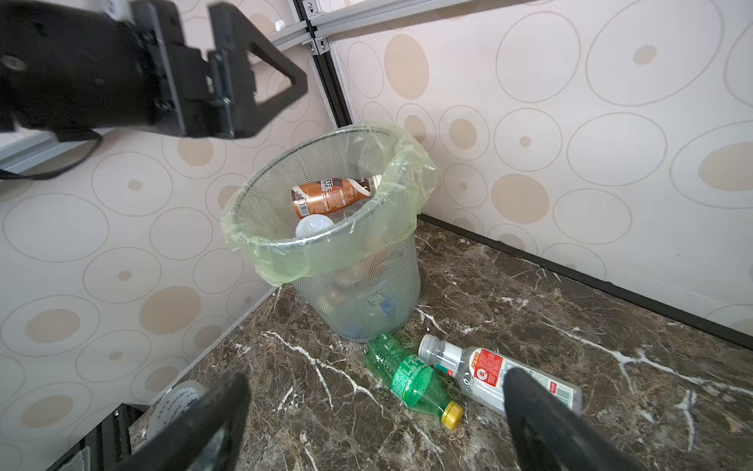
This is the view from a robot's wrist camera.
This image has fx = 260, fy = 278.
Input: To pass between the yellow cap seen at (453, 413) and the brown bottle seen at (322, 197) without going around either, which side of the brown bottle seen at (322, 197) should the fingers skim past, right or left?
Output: right
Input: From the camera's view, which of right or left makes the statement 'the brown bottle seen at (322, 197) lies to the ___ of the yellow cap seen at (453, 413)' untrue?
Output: right
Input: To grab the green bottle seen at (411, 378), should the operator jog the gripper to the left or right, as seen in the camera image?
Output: right
